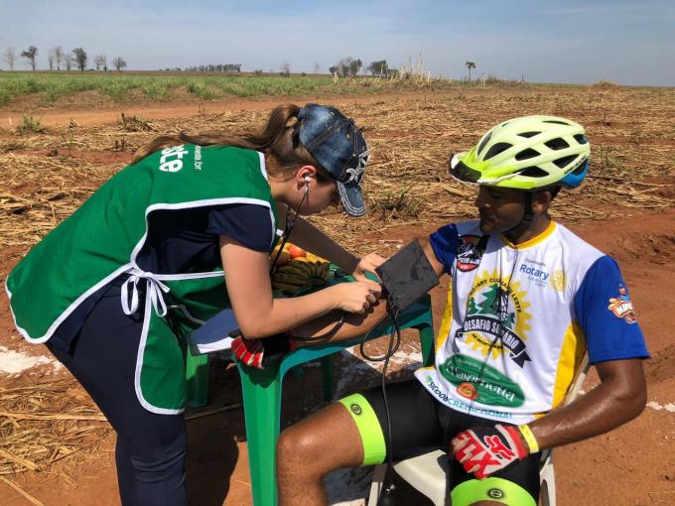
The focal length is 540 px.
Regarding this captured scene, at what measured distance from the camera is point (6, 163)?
332 inches

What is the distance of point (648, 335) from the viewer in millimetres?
3984

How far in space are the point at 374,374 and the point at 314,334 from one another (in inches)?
57.8

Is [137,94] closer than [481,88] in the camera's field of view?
Yes

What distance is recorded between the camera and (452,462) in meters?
2.00

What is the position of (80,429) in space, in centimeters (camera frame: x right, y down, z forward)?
(-148, 102, 312)

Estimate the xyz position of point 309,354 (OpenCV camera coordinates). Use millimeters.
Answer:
(-121, 437, 2328)

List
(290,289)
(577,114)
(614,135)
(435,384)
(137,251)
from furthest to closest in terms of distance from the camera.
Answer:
1. (577,114)
2. (614,135)
3. (290,289)
4. (435,384)
5. (137,251)

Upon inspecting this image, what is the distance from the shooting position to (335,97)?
2839cm

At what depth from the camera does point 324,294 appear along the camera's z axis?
2090 mm

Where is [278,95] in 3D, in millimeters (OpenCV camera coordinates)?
(-3023, -8054, 27750)

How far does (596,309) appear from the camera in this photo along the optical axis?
184 cm

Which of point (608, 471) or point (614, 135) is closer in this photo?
point (608, 471)

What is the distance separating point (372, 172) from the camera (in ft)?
27.7

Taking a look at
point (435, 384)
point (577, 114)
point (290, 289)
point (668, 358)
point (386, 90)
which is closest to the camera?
point (435, 384)

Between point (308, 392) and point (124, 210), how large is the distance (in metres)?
2.09

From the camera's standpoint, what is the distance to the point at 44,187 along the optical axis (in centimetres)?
722

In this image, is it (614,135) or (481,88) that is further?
(481,88)

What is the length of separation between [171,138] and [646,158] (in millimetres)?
9600

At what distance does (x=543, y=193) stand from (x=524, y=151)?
0.60ft

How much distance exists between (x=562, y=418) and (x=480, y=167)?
967mm

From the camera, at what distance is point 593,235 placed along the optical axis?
574 centimetres

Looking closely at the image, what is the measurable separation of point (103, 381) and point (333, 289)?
0.90m
